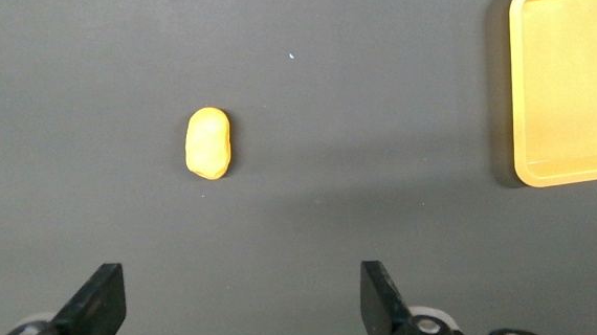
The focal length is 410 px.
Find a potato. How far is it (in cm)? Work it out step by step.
Pixel: (208, 141)
Edges: (208, 107), (208, 179)
Span in pixels = 179 - 107 = 72 px
Real span ≈ 9.1 cm
Distance from the camera = focal length * real span / span in pixels = 410 * 9.1 / 72 = 51.8 cm
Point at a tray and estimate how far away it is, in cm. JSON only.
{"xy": [560, 77], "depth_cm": 51.8}
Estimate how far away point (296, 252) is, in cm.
57.4
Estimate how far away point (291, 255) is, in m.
0.575
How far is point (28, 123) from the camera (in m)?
0.542
